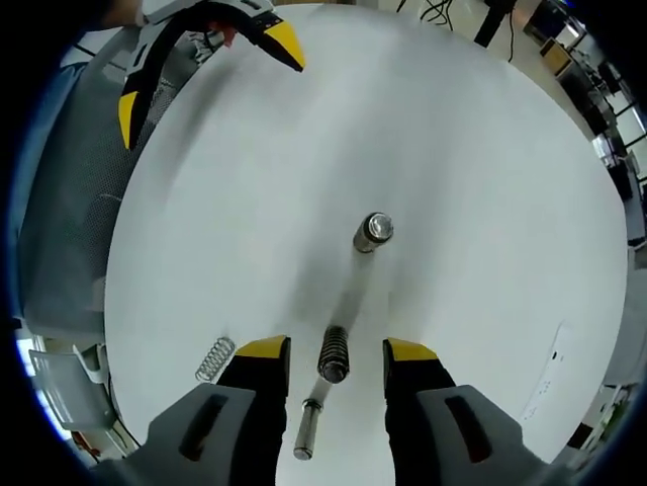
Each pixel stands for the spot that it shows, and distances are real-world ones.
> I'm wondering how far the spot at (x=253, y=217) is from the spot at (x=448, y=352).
~18.9 cm.
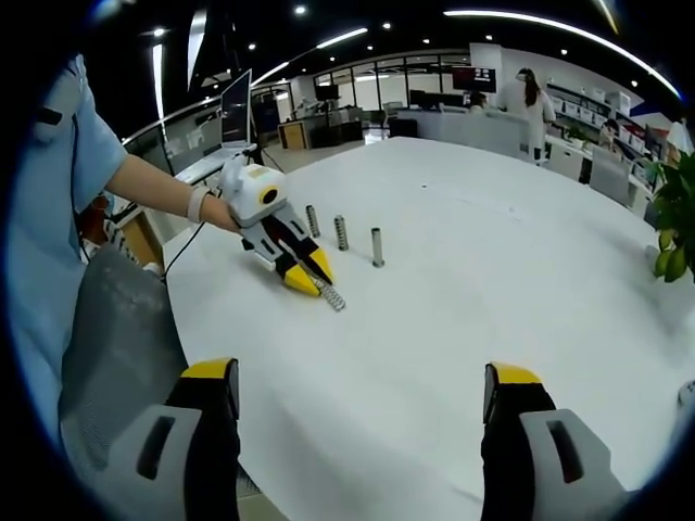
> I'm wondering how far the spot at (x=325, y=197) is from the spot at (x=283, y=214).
~25.1 cm.
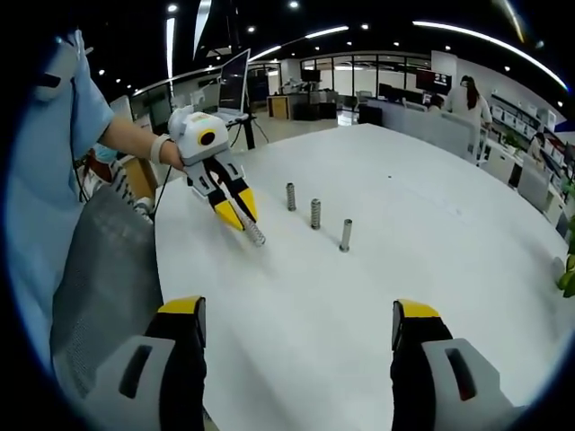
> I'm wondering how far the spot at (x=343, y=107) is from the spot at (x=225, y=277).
~571.0 cm.
